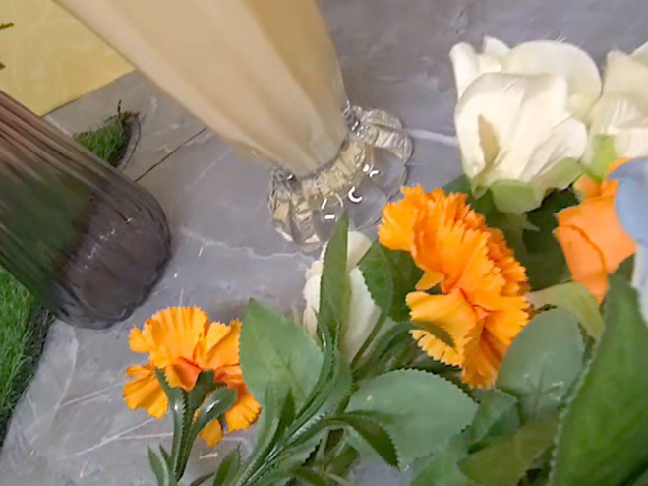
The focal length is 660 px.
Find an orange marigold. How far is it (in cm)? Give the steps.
Position in the image: (473, 288)
Edges: (407, 302), (519, 261)
Size in the image = sqrt((519 - 407)^2 + (302 - 261)^2) = 119 px
True size ≈ 4.2 cm
Distance = focal length * true size / size in the image = 660 * 4.2 / 119 = 23.3 cm
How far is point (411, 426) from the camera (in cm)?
25.6
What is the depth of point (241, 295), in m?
0.397
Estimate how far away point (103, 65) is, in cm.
68.5
